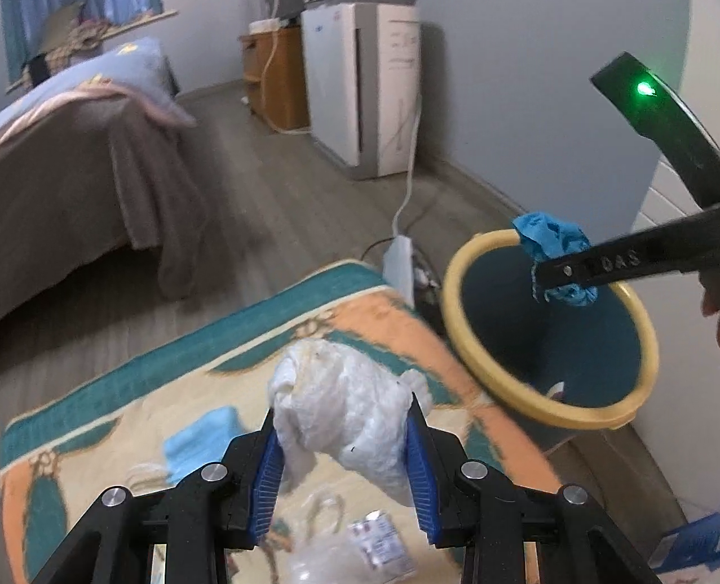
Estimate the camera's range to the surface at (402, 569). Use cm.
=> I'd estimate 17.7 centimeters.
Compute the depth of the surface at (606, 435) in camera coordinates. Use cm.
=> Roughly 45.8 centimeters.
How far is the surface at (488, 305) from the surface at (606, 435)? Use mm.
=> Approximately 349 millimeters.
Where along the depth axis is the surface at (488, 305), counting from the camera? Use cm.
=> I'd say 44.3 centimeters.
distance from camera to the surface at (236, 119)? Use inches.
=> About 67.0 inches.
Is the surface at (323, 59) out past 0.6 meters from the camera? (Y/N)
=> Y
